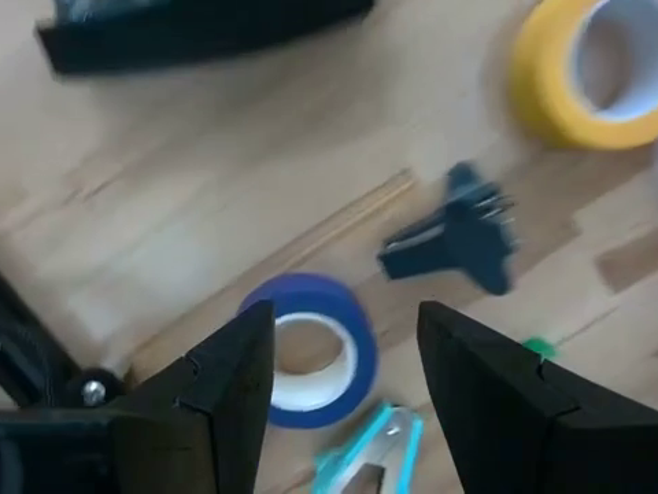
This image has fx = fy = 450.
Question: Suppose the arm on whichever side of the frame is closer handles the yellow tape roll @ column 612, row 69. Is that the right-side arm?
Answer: Yes.

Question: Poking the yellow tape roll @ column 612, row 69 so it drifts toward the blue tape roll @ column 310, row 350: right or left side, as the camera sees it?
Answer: Right.

